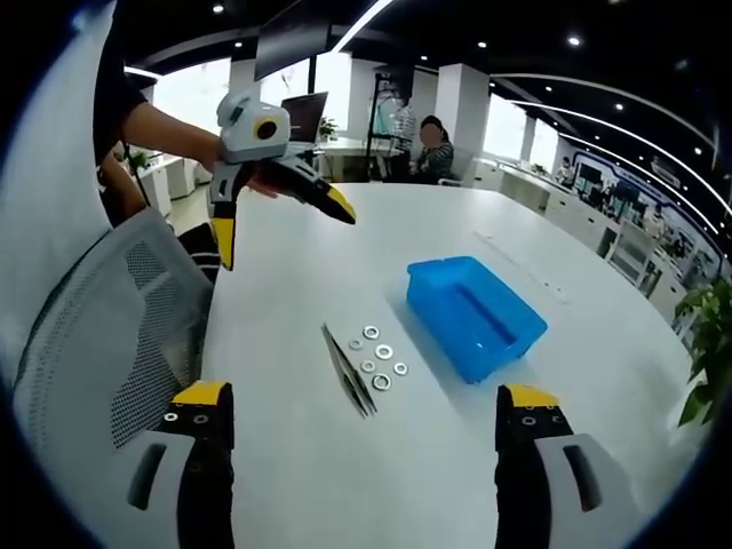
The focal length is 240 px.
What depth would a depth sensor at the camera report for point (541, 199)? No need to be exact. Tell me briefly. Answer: The distance from the camera to point (541, 199) is 2620 mm.
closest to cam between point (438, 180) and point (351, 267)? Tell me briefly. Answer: Between point (438, 180) and point (351, 267), the one that comes first in depth is point (351, 267).
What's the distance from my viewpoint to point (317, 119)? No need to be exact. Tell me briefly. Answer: The depth of point (317, 119) is 762 mm.
